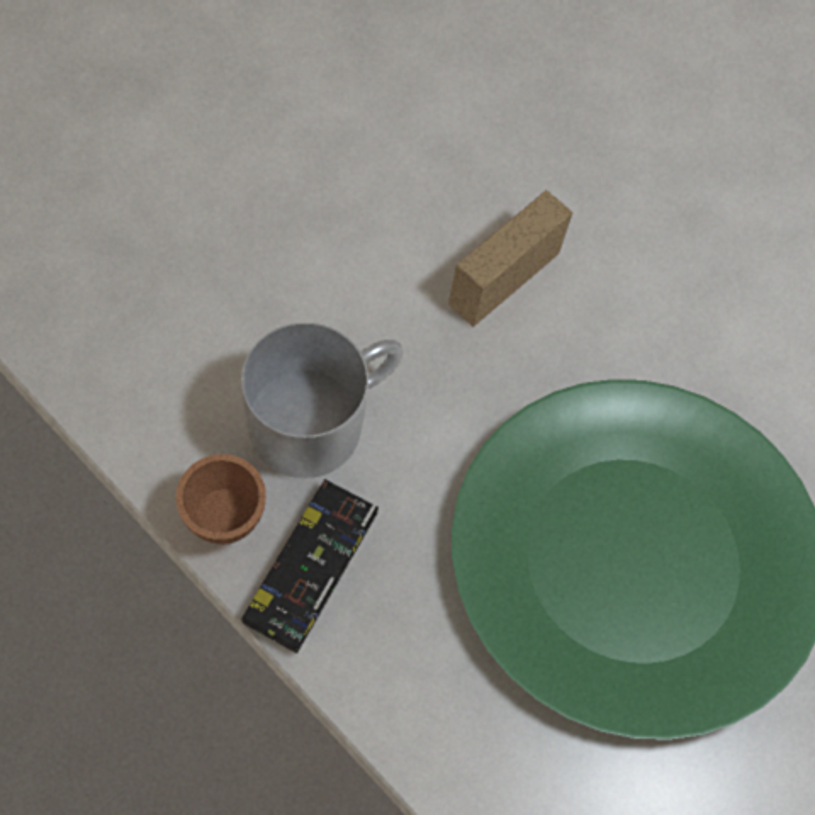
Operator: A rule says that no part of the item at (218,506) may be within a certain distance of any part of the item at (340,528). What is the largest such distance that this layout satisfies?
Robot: 1 inch
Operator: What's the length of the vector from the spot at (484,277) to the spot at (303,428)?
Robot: 6 inches
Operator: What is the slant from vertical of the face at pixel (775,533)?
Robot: 67 degrees
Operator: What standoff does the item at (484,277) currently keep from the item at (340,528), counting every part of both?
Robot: 6 inches
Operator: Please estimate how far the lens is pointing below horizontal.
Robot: 66 degrees
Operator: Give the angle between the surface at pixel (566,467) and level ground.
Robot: 16 degrees
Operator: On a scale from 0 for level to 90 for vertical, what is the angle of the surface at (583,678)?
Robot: 22 degrees
